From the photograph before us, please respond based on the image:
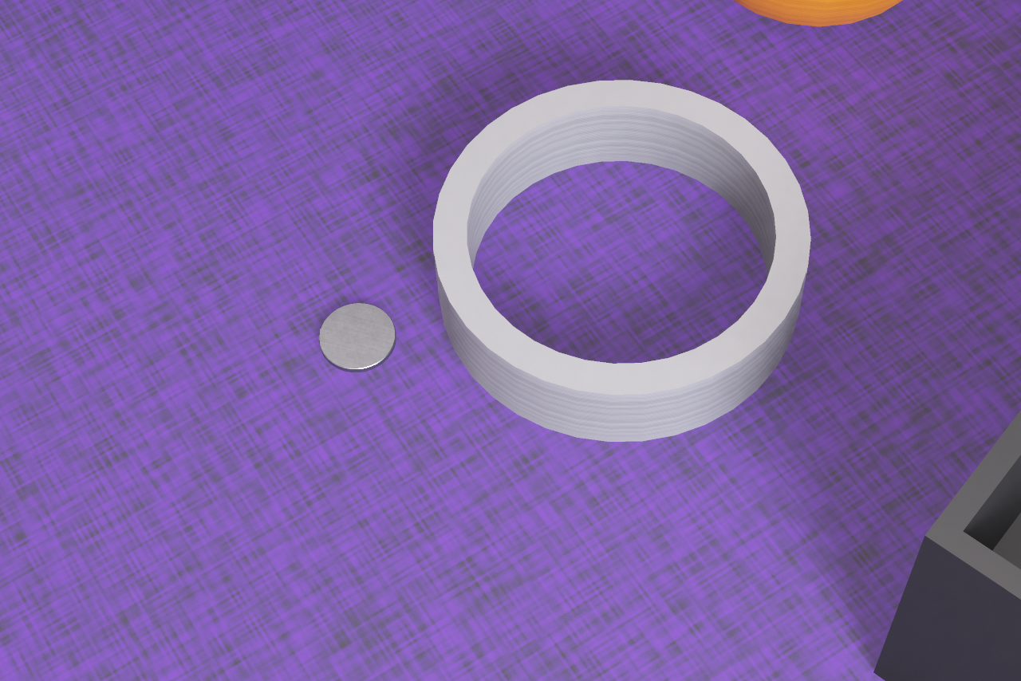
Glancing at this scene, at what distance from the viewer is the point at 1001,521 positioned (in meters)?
0.424

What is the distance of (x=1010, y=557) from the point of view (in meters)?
0.445

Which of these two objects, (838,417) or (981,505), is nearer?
(981,505)

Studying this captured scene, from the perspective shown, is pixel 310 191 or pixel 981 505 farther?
pixel 310 191

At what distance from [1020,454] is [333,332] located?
0.181 m

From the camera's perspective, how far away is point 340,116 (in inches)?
20.47

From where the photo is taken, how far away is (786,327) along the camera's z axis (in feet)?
1.519

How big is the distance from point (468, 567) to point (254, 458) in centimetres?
6.1

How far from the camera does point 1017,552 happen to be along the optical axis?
44.6 cm

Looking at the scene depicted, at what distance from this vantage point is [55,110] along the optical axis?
524mm

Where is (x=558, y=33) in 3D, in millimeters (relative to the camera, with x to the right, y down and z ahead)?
(13, -86, 532)

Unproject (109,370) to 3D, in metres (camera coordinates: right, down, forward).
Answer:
(-0.101, 0.008, 0.482)

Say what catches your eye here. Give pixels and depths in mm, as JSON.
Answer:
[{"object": "coin", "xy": [357, 337], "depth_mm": 482}]

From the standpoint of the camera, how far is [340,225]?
0.502 m

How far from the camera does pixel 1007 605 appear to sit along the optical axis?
36.9 centimetres

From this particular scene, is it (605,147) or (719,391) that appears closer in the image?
(719,391)

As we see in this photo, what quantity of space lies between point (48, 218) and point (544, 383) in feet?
0.486

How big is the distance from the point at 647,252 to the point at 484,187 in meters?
0.046
